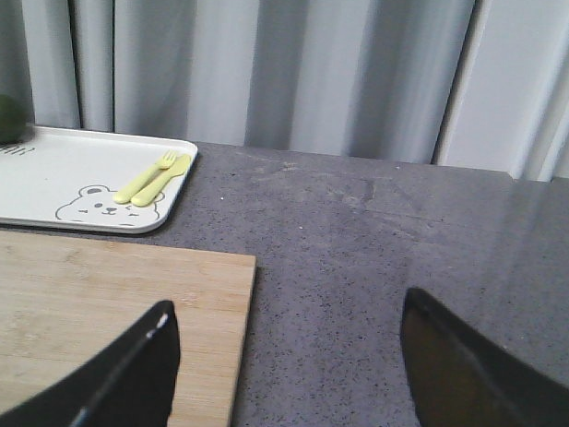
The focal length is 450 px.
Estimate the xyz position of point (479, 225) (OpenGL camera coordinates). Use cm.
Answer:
(25.6, -1.6, -60.0)

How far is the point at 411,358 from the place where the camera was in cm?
10.8

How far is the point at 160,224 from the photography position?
0.516 meters

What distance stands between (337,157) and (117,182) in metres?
0.356

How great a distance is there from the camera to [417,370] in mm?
104

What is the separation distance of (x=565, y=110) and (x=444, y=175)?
0.197 metres

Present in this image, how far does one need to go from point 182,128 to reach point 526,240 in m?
0.566

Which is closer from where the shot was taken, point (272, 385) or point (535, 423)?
point (535, 423)

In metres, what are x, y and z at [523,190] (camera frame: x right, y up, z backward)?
(0.375, 0.036, -0.718)

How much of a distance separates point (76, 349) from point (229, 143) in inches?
19.87

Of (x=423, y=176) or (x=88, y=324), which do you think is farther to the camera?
(x=423, y=176)

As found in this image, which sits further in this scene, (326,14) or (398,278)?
(326,14)

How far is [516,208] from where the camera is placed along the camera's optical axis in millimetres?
656

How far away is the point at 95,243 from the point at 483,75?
0.595m

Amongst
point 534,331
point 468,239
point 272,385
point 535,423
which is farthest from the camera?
point 468,239

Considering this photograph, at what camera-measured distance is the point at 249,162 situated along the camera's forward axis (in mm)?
710

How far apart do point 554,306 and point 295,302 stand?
26.5cm

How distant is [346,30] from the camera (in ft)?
2.253

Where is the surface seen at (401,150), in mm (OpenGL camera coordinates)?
(201, 107, -776)

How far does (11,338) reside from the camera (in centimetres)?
34.6

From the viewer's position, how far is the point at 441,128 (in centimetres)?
75.6

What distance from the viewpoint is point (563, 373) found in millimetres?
387

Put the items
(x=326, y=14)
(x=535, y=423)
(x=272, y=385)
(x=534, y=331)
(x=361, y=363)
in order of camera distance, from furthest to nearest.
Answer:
(x=326, y=14), (x=534, y=331), (x=361, y=363), (x=272, y=385), (x=535, y=423)
